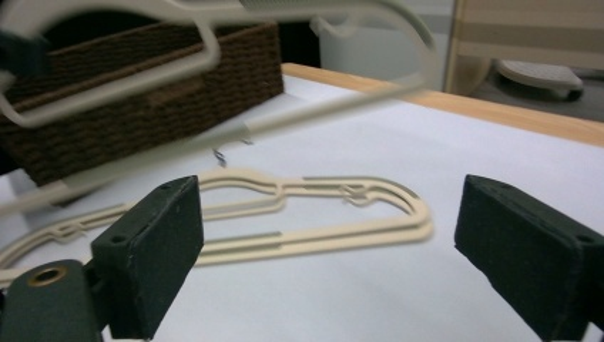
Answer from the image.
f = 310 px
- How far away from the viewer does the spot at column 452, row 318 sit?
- It's 20.8 centimetres away.
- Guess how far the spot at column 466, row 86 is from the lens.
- 159.8 centimetres, roughly.
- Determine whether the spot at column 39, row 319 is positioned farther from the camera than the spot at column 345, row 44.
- Nope.
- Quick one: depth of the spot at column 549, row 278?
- It's 6.6 centimetres away.
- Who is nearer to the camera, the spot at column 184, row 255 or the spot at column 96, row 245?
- the spot at column 96, row 245
